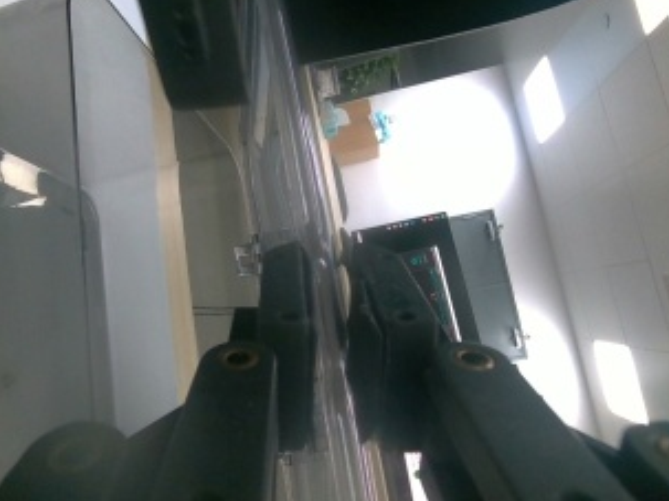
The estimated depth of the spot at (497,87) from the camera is 431 cm.
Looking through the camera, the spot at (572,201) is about 381 cm away.
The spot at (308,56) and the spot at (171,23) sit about 120 cm from each other.
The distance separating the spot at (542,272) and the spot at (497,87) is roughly 164 cm.
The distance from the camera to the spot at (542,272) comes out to 411 cm.
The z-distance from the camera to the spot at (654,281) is 316 cm.
